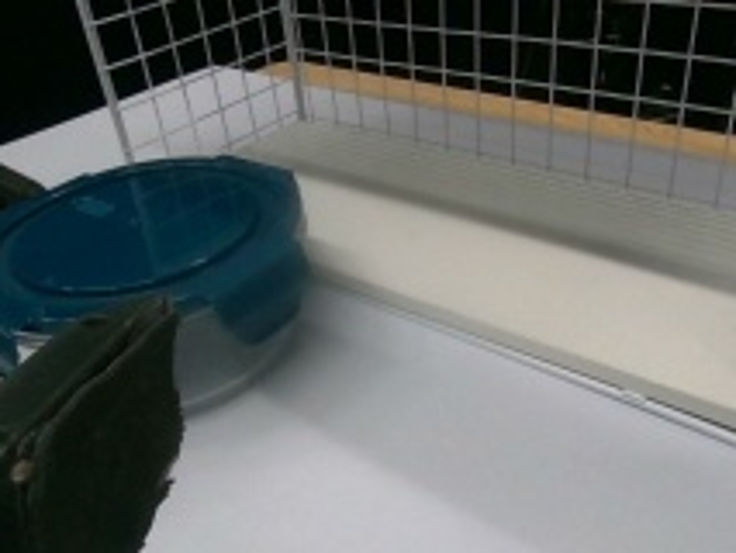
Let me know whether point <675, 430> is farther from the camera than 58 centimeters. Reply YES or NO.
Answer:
NO
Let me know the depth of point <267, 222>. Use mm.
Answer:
Roughly 330 millimeters
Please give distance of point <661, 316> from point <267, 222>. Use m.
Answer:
Roughly 0.180 meters
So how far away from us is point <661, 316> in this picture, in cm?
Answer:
Roughly 33.1 centimeters
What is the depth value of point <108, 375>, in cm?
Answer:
Roughly 7.5 centimeters
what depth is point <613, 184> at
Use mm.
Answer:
Roughly 458 millimeters
